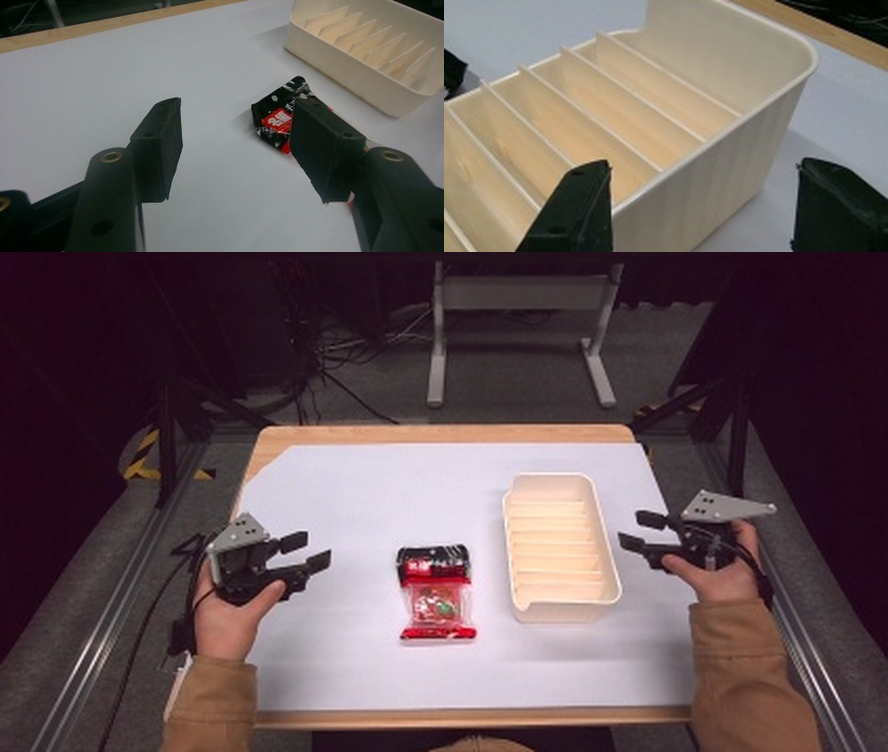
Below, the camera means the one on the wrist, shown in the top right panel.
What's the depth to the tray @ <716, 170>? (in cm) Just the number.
17.1
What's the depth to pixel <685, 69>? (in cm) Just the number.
27.0
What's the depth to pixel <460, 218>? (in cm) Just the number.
22.5
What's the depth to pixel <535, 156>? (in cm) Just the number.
21.1
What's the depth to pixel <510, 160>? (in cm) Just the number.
24.1
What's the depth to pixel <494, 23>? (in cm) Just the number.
39.4
